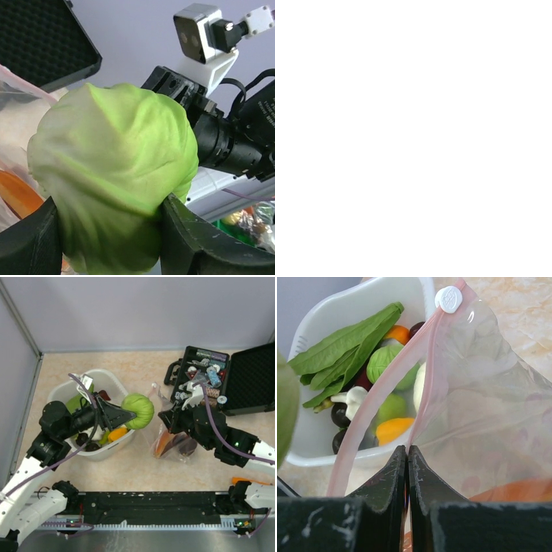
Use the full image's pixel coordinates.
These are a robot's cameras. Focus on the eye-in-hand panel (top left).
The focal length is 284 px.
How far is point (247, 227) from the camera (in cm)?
106.7
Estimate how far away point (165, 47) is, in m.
0.736
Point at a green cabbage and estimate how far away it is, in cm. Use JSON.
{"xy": [113, 157], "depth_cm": 10.9}
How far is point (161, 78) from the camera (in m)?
0.257
